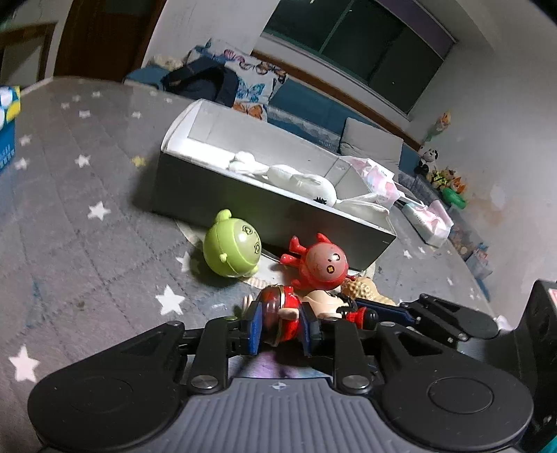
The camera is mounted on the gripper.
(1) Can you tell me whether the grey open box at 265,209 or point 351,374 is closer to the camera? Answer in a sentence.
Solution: Out of the grey open box at 265,209 and point 351,374, closest to the camera is point 351,374.
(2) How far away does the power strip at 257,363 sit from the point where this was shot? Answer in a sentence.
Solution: This image doesn't seem to have a power strip in it.
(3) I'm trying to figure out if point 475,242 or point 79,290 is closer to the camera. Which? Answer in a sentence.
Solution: Between point 475,242 and point 79,290, the one closer to the camera is point 79,290.
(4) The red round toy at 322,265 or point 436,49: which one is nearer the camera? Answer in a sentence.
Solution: Of the red round toy at 322,265 and point 436,49, the shallower in depth is the red round toy at 322,265.
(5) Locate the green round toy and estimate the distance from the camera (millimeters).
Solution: 232,249, 196 mm
